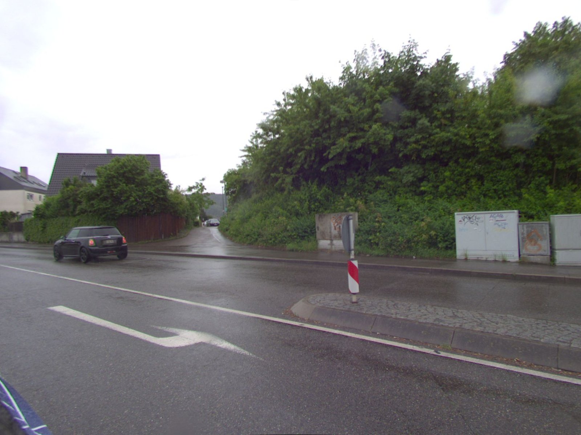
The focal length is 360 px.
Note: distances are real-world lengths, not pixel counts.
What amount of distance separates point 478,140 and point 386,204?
4.42 m

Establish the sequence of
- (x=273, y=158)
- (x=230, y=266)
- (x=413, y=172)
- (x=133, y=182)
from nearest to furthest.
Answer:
(x=230, y=266) < (x=413, y=172) < (x=273, y=158) < (x=133, y=182)

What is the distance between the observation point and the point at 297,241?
16201 mm

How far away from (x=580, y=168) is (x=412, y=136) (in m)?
5.88

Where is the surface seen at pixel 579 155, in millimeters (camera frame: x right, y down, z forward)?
(10164, -2117, 12556)

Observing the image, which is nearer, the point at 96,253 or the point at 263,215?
the point at 96,253

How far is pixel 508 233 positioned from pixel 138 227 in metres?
20.2

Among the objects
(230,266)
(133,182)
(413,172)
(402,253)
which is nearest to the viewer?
(230,266)

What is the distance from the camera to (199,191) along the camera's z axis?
47.6 m

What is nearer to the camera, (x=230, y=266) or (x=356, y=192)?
(x=230, y=266)

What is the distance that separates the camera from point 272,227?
1806 centimetres

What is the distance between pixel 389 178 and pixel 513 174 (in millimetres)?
4783

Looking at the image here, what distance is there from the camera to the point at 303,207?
58.0 ft

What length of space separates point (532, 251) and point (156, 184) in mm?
20187

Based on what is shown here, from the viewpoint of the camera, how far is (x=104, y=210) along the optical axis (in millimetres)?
23148

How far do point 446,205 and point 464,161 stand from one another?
2.24 m

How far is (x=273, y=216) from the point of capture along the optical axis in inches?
767

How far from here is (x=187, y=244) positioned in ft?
70.6

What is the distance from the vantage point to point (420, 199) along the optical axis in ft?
49.6

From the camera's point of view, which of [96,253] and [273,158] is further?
[273,158]

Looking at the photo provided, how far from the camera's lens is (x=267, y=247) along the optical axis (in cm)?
1735

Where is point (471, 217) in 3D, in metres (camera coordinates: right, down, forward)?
(5.93, 0.01, 11.78)

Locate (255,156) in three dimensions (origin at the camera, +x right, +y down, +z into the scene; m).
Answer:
(-2.18, -3.74, 22.81)
